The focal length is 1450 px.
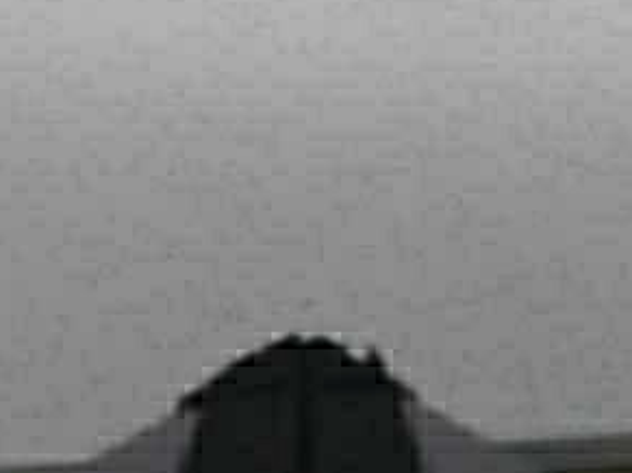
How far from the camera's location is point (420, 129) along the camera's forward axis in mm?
612

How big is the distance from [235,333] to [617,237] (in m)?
0.17

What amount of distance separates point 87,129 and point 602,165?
220 millimetres

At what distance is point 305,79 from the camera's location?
0.61 meters

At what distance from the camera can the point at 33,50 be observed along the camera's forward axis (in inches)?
23.15

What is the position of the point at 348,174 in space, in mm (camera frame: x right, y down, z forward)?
(13, -25, 588)

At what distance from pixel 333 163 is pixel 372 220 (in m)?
0.03

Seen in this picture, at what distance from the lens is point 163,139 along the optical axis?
1.891 ft

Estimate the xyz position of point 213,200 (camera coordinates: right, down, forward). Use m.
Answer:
(-0.040, -0.014, 0.563)

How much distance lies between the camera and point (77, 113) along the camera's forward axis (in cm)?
57.4

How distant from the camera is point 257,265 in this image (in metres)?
0.55

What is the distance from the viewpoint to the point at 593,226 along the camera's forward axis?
60.3 cm

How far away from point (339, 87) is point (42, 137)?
0.428 ft

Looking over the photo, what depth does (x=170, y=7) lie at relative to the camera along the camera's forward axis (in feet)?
2.04

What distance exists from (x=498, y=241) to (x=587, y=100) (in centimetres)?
10.0

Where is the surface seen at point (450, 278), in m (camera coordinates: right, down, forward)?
(0.053, 0.017, 0.567)

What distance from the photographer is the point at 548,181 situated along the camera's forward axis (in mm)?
612
